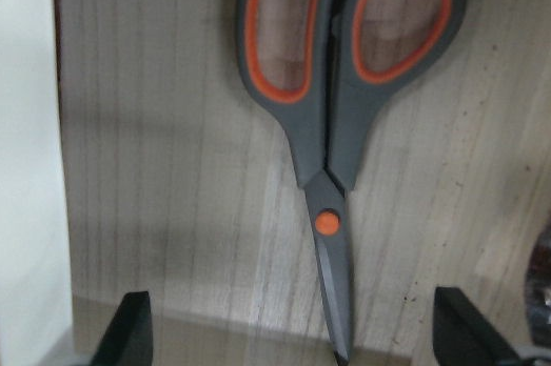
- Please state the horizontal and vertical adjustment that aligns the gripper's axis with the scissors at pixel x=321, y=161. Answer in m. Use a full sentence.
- In the gripper's frame, pointing the fingers straight at the scissors at pixel x=321, y=161 calls for a shift of 0.017 m right and 0.041 m up.
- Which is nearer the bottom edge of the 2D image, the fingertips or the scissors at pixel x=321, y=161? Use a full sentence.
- The fingertips are nearer the bottom of the 2D image than the scissors at pixel x=321, y=161.
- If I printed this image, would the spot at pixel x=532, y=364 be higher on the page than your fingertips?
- No.
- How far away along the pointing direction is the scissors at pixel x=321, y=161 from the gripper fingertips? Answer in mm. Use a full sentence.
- The approach depth from the fingertips to the scissors at pixel x=321, y=161 is about 47 mm.
